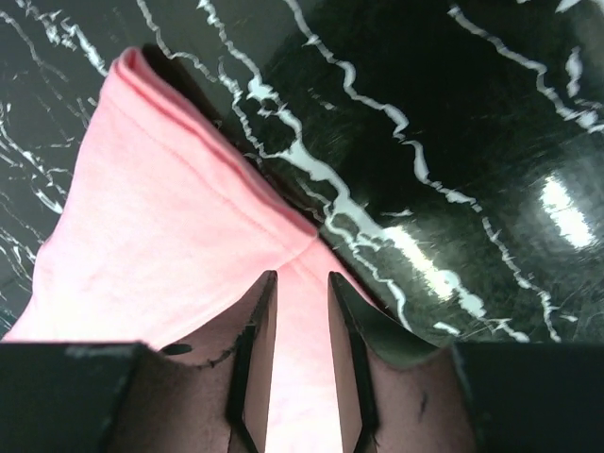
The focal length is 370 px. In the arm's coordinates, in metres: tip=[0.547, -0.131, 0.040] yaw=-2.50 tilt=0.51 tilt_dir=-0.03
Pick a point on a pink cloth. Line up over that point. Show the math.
Pink cloth: at (171, 226)
Spot straight below the gripper: (324, 244)
Offset right in the picture ~ -0.089 m
Offset up in the picture ~ -0.010 m, ignoring height (the point only appears above the landing spot because of the viewpoint)
Picture right, in the arm's axes = (cos(yaw), sin(yaw)) = (cos(-2.50), sin(-2.50)) = (-0.801, -0.598)
Picture up, in the arm's axes = (-sin(yaw), cos(yaw)) = (0.598, -0.801)
Move = offset right * picture right + offset up * picture up = -0.089 * (-0.801, -0.598) + (-0.010) * (0.598, -0.801) = (0.065, 0.061) m
Goal = tip + move = (0.547, -0.131) + (0.065, 0.061) = (0.612, -0.070) m
Distance to move = sqrt(0.065**2 + 0.061**2) = 0.089 m
Lined up before moving (within 0.02 m)? 0.089 >= 0.02, so no
